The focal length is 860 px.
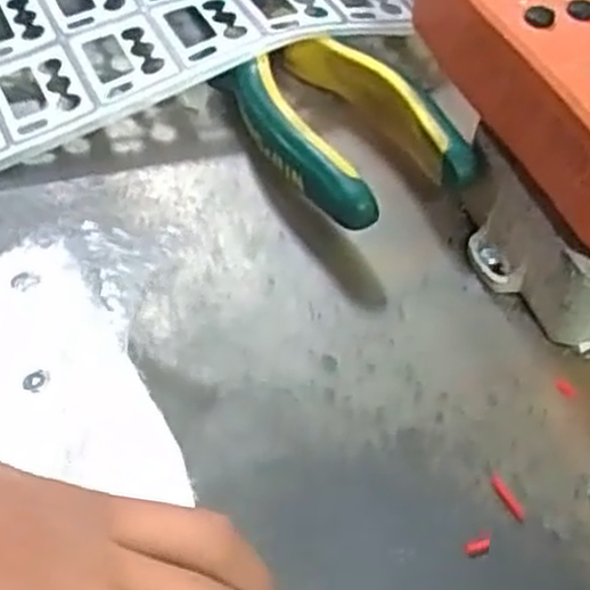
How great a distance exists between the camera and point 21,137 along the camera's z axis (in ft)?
0.982

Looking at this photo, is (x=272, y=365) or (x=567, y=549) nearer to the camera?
(x=567, y=549)

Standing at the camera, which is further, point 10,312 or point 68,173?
point 68,173

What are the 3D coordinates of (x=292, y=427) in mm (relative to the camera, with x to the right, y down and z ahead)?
(-1, 37, 235)

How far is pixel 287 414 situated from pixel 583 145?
0.105 m

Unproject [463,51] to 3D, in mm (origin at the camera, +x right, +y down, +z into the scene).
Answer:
(51, -73, 271)

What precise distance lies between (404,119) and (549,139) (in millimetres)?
73

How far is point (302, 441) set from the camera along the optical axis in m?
0.234

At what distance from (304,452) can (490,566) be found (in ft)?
0.187

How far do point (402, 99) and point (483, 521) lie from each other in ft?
0.470

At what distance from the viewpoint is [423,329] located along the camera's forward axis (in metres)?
0.261

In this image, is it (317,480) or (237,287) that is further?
(237,287)

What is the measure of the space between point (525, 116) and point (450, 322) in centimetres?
6.3

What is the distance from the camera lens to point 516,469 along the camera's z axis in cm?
23.1

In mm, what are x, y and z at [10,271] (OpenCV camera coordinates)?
(-80, -6, 244)

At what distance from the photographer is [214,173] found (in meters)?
0.299

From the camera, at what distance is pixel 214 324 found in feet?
0.842

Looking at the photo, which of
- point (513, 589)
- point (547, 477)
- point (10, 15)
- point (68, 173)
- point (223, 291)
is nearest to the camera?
point (513, 589)

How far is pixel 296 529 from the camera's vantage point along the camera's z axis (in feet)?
0.709

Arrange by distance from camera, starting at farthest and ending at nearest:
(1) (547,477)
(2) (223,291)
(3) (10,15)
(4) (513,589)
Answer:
(3) (10,15), (2) (223,291), (1) (547,477), (4) (513,589)

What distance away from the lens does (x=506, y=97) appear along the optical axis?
0.252 m

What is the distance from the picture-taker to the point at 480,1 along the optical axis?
26.0 cm

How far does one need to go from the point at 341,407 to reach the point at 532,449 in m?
0.055
